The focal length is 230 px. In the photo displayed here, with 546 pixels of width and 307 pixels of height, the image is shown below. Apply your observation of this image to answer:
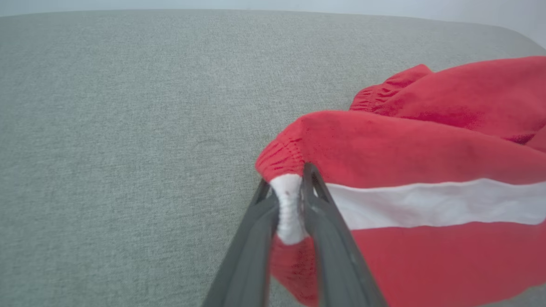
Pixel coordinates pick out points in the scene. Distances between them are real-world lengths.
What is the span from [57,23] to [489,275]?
19.03 inches

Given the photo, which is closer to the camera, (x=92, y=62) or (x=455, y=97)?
(x=455, y=97)

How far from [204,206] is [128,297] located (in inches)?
2.48

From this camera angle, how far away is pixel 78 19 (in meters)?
0.272

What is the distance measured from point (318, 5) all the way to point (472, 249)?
551 mm

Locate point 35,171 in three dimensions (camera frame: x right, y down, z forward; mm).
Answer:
(-159, 12, 150)

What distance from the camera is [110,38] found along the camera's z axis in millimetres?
245

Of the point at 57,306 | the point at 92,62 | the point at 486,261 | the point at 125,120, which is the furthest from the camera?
the point at 92,62

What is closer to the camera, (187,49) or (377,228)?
(377,228)

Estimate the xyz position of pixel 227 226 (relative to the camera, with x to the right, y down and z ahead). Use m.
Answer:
(-0.029, 0.046, 0.143)

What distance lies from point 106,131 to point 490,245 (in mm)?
287

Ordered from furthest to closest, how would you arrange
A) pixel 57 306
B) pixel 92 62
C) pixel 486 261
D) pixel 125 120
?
pixel 92 62, pixel 125 120, pixel 486 261, pixel 57 306

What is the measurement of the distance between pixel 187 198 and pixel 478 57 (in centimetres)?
42.7

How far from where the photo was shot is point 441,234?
0.142 meters

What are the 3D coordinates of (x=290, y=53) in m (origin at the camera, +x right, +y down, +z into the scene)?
(0.020, -0.111, 0.254)

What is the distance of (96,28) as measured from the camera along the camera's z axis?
0.261 metres

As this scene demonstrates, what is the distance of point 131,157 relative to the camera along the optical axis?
0.162 meters

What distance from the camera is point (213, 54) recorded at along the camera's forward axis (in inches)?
9.38

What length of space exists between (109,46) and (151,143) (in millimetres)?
146

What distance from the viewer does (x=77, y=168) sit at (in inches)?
6.06

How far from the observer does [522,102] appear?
146mm

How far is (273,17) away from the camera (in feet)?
1.039

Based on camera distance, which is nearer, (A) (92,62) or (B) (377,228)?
(B) (377,228)
